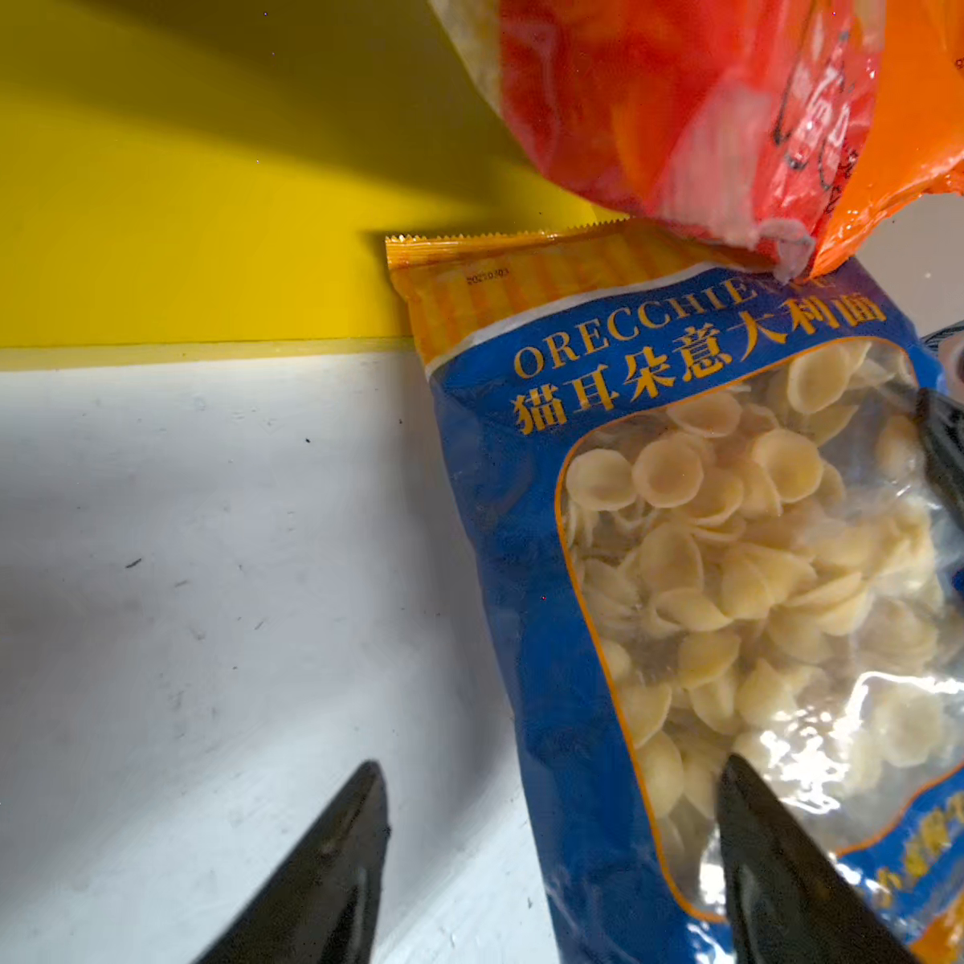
Input: need to line up on the orecchiette bag located at (721, 547), how much each way
Roughly is fine.
Output: Right: 2 inches; up: 0 inches
Input: Question for the scene: gripper goes 1.4 inches ahead in its facing direction — is the orecchiette bag located at (721, 547) still beyond it? True or false?
Output: True
